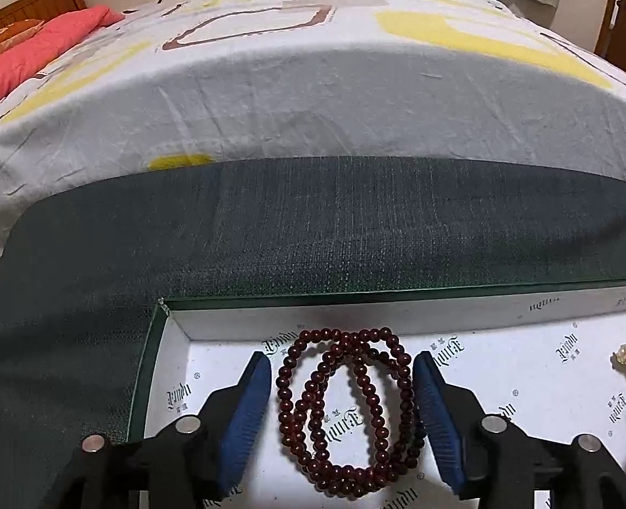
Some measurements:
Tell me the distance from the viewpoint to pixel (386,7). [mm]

380 millimetres, roughly.

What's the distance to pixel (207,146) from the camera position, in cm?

Depth: 28.5 centimetres.

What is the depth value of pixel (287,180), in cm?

25.0 centimetres or so.

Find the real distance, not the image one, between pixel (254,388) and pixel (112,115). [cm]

roughly 31.5 centimetres

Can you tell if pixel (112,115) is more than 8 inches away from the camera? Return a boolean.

true

